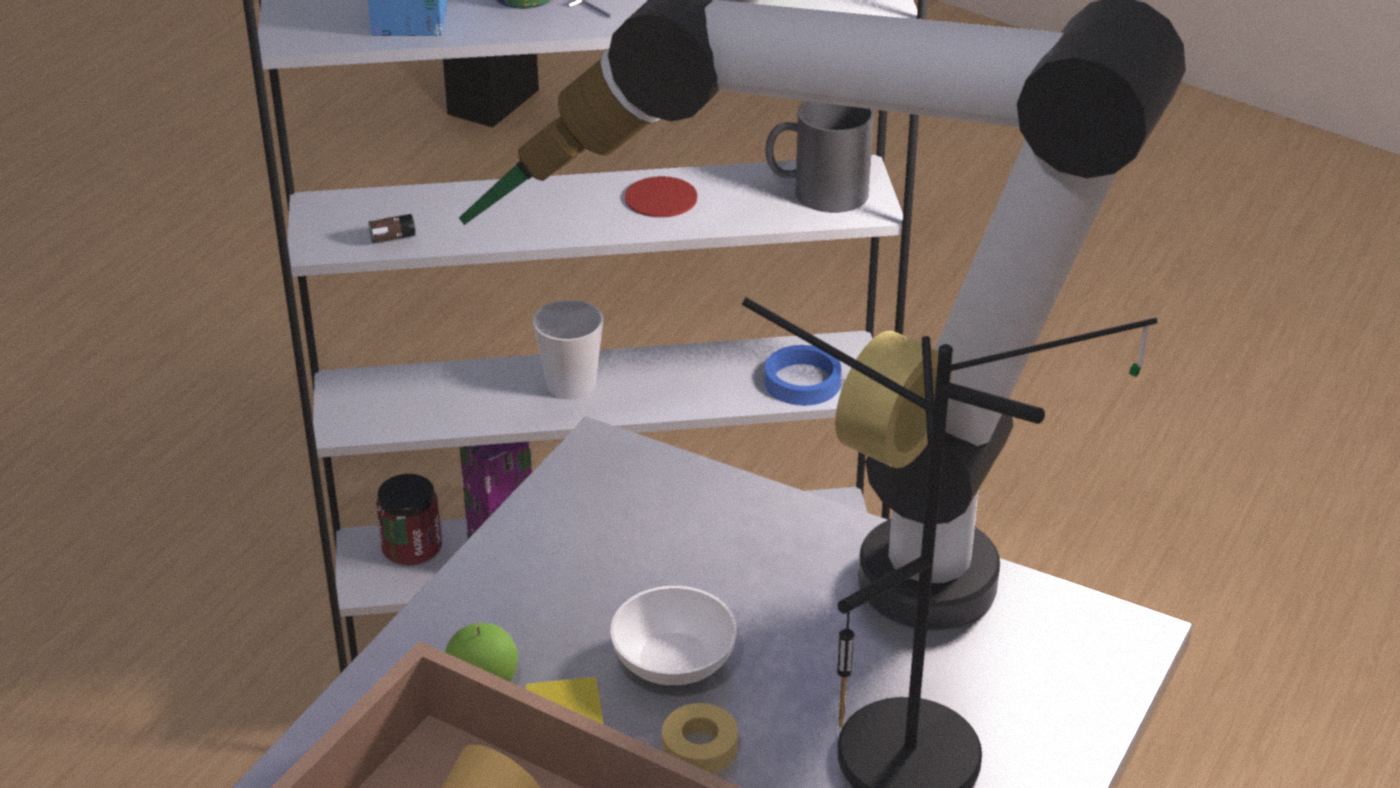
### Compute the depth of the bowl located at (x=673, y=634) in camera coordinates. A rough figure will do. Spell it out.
one hundred ninety-three centimetres

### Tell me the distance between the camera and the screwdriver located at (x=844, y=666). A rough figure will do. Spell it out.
one hundred sixty-one centimetres

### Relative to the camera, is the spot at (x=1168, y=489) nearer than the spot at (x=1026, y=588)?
no

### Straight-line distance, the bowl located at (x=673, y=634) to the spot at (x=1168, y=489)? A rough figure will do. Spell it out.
one hundred fifty-eight centimetres

